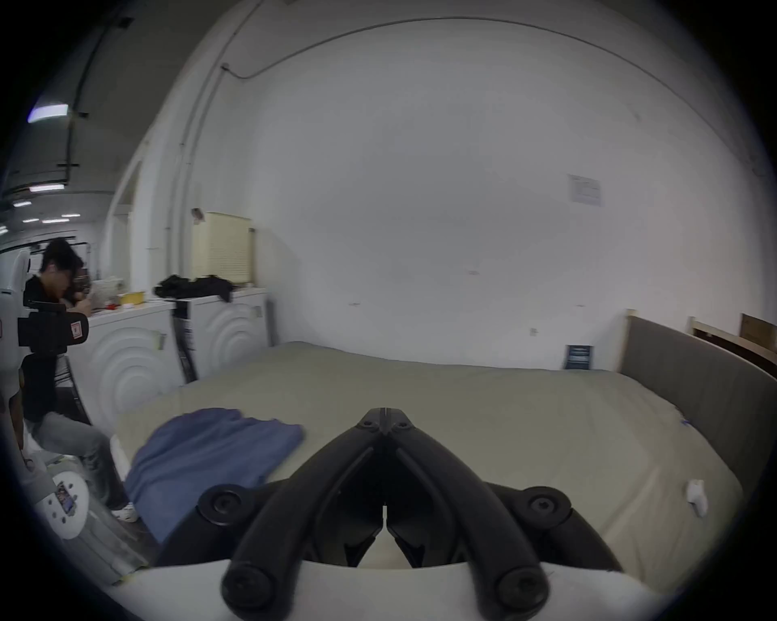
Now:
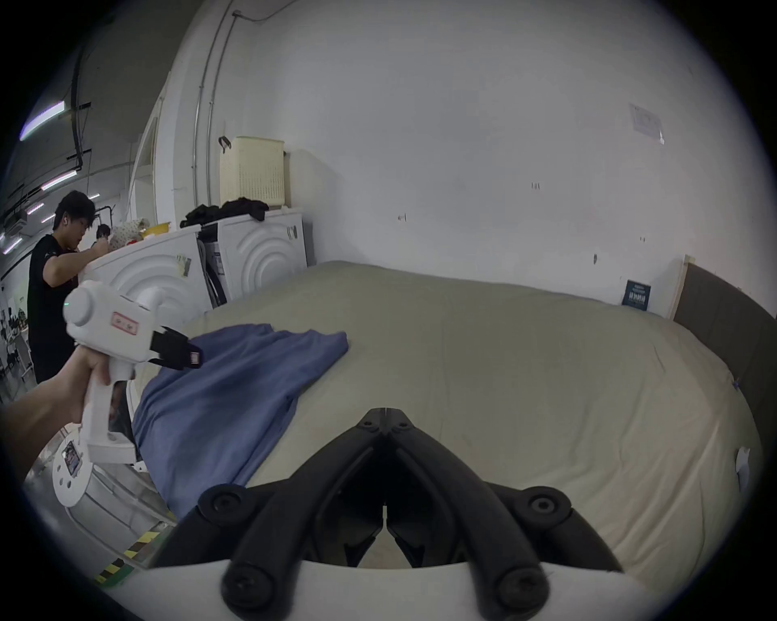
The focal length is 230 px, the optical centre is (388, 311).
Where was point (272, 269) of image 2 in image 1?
[237, 347]
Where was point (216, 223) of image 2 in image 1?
[188, 301]
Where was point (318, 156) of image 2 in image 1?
[282, 237]
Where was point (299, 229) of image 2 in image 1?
[263, 309]
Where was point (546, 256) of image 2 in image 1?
[485, 333]
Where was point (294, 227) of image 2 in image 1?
[257, 307]
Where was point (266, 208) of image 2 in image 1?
[233, 287]
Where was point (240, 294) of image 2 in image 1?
[208, 370]
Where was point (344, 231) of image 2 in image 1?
[304, 312]
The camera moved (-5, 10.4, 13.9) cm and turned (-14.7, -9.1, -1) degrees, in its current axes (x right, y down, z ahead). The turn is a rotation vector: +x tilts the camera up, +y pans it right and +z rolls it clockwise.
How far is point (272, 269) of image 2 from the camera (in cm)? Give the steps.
Same point in image 1: (237, 347)
Lens distortion: too large to triangulate
Depth ~ 110.7 cm
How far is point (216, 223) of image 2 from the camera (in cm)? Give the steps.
Same point in image 1: (188, 301)
Lens distortion: too large to triangulate
Depth ~ 76.7 cm
